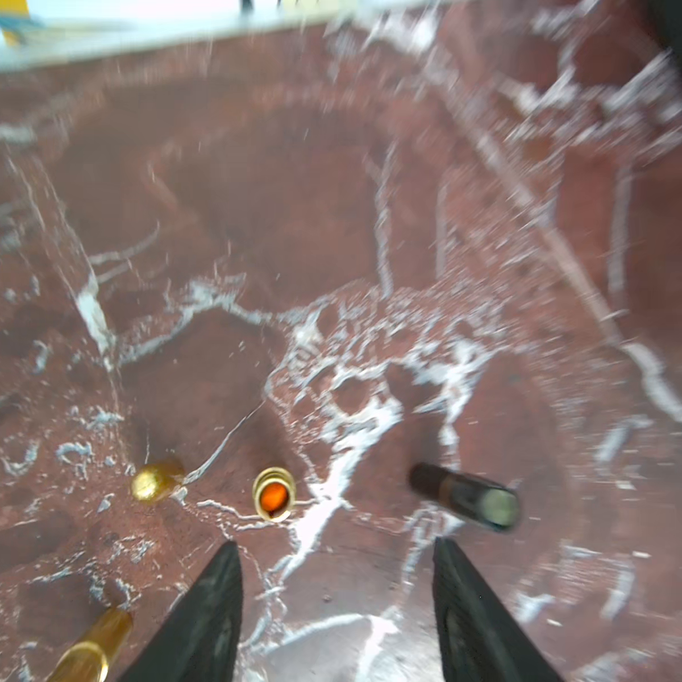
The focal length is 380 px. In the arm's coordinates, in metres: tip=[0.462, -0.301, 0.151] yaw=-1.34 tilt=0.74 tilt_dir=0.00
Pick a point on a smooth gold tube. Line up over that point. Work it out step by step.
Smooth gold tube: at (90, 652)
Where the gripper would land: (290, 492)
Error right in the image: about -0.084 m
Error up in the image: about -0.053 m
Image right, in the arm's axes = (cos(yaw), sin(yaw)) = (cos(-1.34), sin(-1.34)) = (0.229, -0.973)
Image up, in the arm's axes = (-sin(yaw), cos(yaw)) = (0.973, 0.229)
Move = error right * image right + error up * image up = -0.084 * (0.229, -0.973) + (-0.053) * (0.973, 0.229) = (-0.071, 0.070) m
Target = tip + move = (0.462, -0.301) + (-0.071, 0.070) = (0.391, -0.231) m
Length of the move = sqrt((-0.071)^2 + 0.070^2) = 0.100 m
Lined up already (within 0.02 m)? 0.100 >= 0.02, so no
